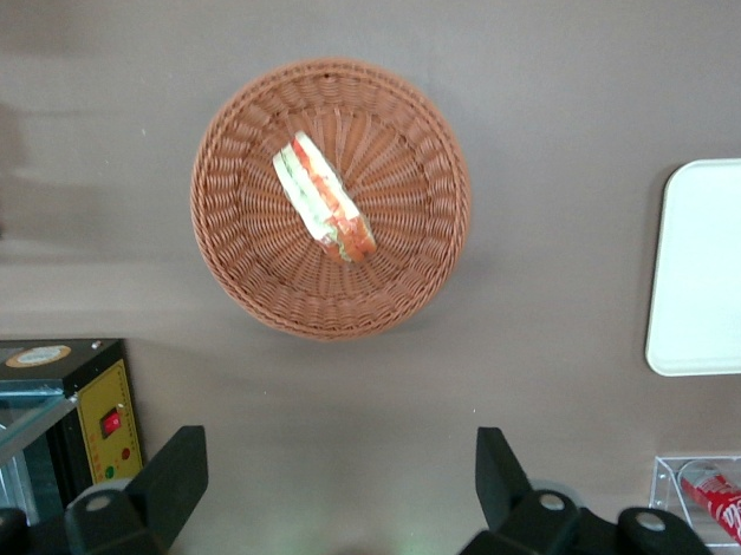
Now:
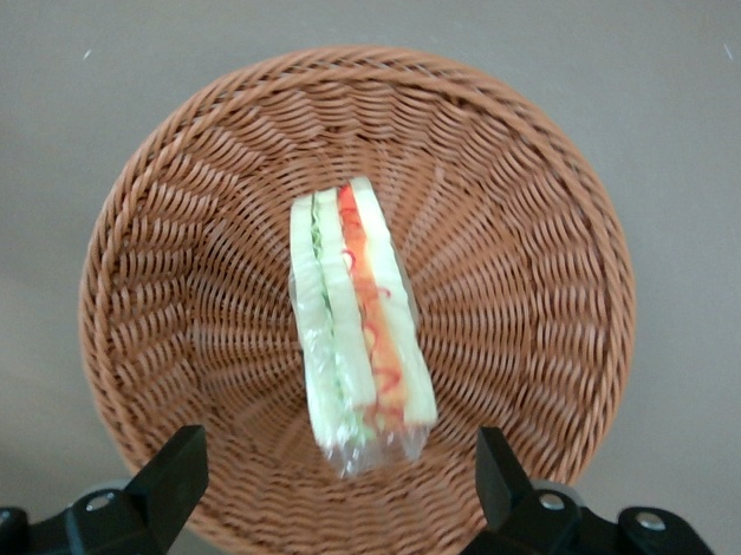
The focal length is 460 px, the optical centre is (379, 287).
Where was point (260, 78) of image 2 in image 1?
[232, 108]
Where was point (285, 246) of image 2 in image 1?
[279, 183]
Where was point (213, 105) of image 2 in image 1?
[217, 129]
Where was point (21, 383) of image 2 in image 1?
[184, 311]
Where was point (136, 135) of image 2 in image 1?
[183, 161]
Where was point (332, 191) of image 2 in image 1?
[289, 145]
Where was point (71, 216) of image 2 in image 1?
[171, 216]
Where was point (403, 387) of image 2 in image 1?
[341, 208]
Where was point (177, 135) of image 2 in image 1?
[208, 149]
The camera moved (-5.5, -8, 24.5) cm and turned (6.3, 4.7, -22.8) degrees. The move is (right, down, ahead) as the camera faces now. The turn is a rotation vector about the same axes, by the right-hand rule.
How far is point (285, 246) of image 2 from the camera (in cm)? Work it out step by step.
In image 1: (279, 183)
Lens distortion: small
Corrected for the turn = (279, 183) rotated by (-6.3, -4.7, 22.8) degrees = (281, 195)
Parallax in y = 195 - 246 = -51 px
Pixels from centre = 195 - 287 = -92 px
Depth = (focal length * move down - pixels from centre * move ahead) / parallax = (460 * (-8) - (-92) * 24.5) / (-51) = (-3680 - (-2254)) / (-51) = -1426 / (-51) = 28.0 cm
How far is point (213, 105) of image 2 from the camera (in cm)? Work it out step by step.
In image 1: (217, 129)
Lens distortion: small
Corrected for the turn = (217, 129) rotated by (-6.3, -4.7, 22.8) degrees = (246, 123)
Parallax in x = 246 - 213 = 33 px
Pixels from centre = 246 - 379 = -133 px
Depth = (focal length * move right - pixels from centre * move ahead) / parallax = (460 * (-5.5) - (-133) * 24.5) / 33 = (-2530 - (-3258.5)) / 33 = 728.5 / 33 = 22.1 cm
